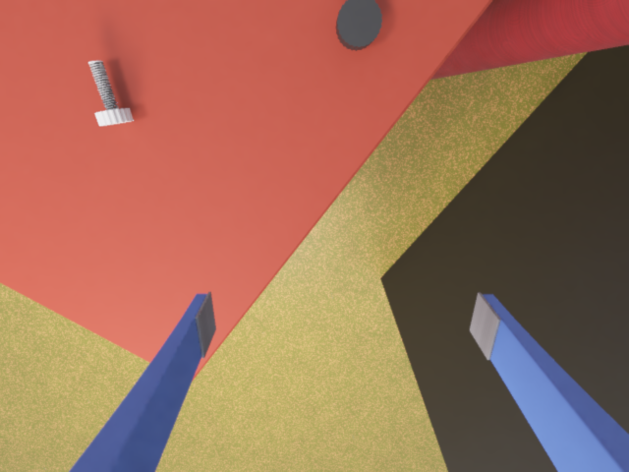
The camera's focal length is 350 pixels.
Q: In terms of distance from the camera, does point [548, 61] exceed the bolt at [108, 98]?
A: yep
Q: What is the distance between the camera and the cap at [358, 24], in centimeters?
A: 18.8cm
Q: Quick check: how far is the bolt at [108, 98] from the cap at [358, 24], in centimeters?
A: 15.1cm
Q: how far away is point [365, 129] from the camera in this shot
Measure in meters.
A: 0.223m
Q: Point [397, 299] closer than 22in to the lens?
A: nope
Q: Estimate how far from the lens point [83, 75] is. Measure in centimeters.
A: 21.3cm
